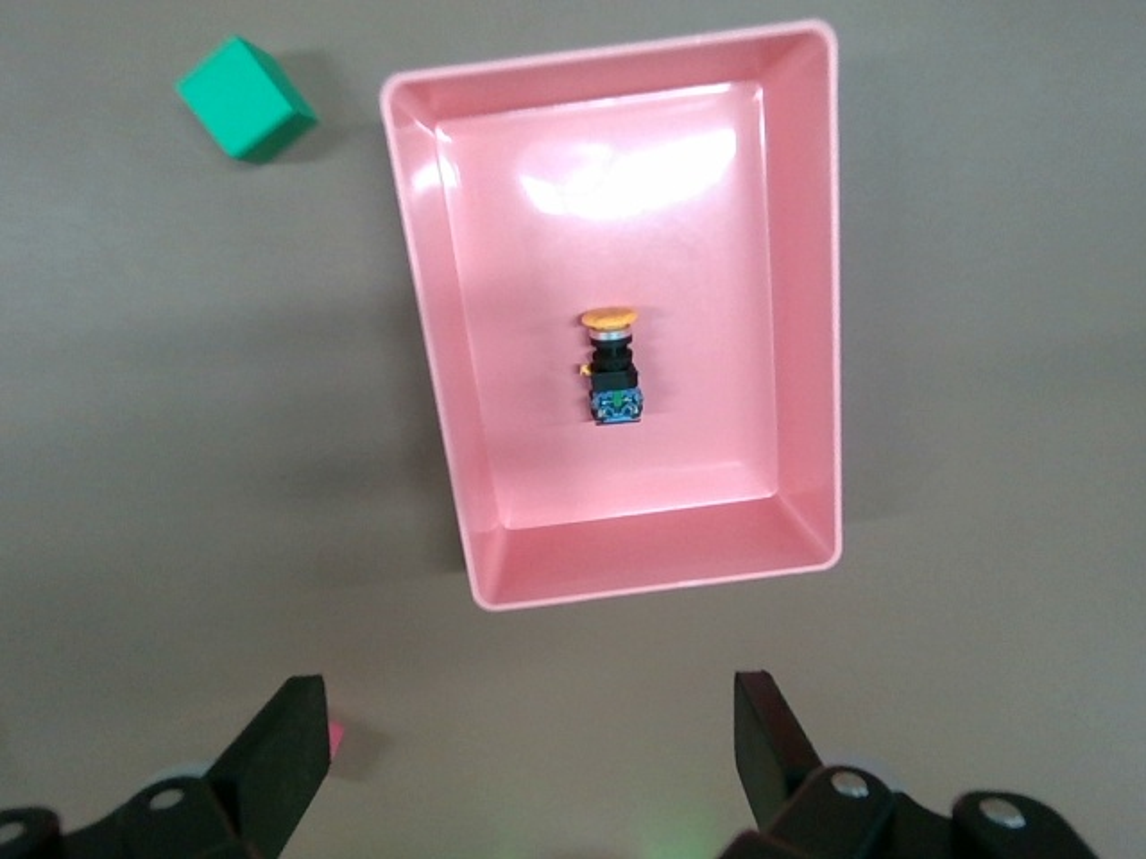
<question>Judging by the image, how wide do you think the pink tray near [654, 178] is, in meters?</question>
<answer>Close to 0.243 m.</answer>
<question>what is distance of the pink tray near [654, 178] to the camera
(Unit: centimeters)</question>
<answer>Maybe 46.4 cm.</answer>
